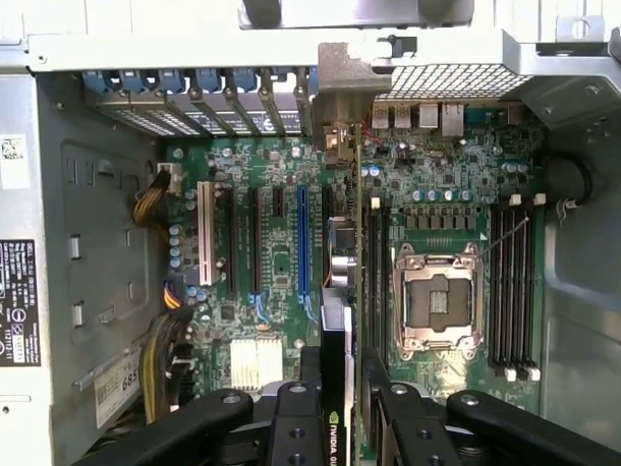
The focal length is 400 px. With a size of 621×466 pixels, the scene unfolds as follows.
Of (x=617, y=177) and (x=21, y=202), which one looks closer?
(x=21, y=202)

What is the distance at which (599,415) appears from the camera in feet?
0.922

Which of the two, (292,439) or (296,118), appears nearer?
(292,439)

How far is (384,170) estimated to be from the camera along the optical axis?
0.337m

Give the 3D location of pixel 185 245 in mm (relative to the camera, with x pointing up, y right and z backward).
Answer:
(-11, -105, -339)

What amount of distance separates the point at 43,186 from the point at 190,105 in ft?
0.305

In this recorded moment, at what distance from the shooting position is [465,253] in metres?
0.340

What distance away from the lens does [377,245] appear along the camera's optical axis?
1.112ft

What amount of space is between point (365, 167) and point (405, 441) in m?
0.272

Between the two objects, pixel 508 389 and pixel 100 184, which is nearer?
pixel 100 184

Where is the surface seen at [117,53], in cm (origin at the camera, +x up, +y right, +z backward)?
(8.4, -9.0, -18.8)

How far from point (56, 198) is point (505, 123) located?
328mm

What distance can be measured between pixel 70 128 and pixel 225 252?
154 mm

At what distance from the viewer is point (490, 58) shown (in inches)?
7.33

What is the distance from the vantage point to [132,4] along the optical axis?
34.9 cm

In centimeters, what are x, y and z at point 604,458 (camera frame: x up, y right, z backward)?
(-4.6, 6.0, -8.1)

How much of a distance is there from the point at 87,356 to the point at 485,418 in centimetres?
22.2

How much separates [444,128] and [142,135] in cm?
23.1

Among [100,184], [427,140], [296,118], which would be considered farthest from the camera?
[427,140]

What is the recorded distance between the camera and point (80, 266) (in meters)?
0.229

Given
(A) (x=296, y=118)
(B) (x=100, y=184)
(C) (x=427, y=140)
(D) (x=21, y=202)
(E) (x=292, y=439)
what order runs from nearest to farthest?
(E) (x=292, y=439)
(D) (x=21, y=202)
(B) (x=100, y=184)
(A) (x=296, y=118)
(C) (x=427, y=140)

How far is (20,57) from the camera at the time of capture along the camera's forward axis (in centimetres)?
18.8

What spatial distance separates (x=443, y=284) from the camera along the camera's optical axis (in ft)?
1.119
